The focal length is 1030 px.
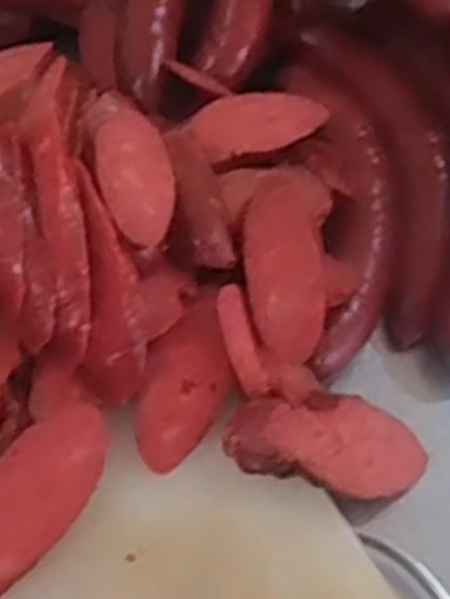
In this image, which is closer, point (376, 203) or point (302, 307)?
point (302, 307)

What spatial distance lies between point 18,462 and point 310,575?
133 mm

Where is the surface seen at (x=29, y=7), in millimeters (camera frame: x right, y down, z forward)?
(-125, -187, 652)

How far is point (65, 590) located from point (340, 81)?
0.351 meters

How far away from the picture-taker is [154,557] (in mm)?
441

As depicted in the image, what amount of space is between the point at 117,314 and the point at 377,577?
0.521 feet

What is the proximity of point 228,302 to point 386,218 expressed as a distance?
124 millimetres

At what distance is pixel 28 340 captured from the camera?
45.6 centimetres

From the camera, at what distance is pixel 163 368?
47.5 cm

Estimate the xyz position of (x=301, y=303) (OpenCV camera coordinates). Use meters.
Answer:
(0.035, 0.002, 0.478)

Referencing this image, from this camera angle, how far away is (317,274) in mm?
483

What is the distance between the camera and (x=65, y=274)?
0.444 metres

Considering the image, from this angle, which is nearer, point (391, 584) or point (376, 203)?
point (391, 584)

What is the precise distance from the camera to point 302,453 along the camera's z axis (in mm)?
461

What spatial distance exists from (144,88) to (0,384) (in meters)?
0.214

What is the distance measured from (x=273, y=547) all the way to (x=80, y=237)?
0.516 ft

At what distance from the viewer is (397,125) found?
60.6cm

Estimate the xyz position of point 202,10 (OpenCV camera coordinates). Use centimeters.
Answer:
(-1.4, -17.1, 60.8)

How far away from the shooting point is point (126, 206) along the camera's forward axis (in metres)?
0.460

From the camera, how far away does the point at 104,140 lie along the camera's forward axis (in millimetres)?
479
